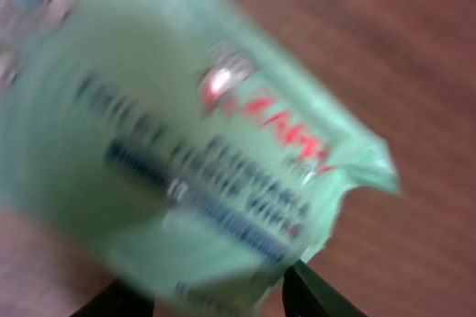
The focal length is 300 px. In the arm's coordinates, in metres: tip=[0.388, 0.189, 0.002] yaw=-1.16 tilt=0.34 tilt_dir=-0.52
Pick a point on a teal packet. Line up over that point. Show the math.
Teal packet: at (129, 119)
Where the gripper would land: (209, 259)
Gap right in the picture: about -0.024 m
Gap up in the picture: about 0.048 m
Picture right, in the arm's axes = (cos(yaw), sin(yaw)) = (cos(-1.16), sin(-1.16)) = (0.399, -0.917)
Picture up, in the arm's axes = (-sin(yaw), cos(yaw)) = (0.917, 0.399)
Move = gap right * picture right + gap up * picture up = -0.024 * (0.399, -0.917) + 0.048 * (0.917, 0.399) = (0.034, 0.041) m
Goal = tip + move = (0.388, 0.189) + (0.034, 0.041) = (0.422, 0.230) m
Distance to move = sqrt(0.034^2 + 0.041^2) = 0.053 m
Lined up before moving (within 0.02 m)? 0.053 >= 0.02, so no
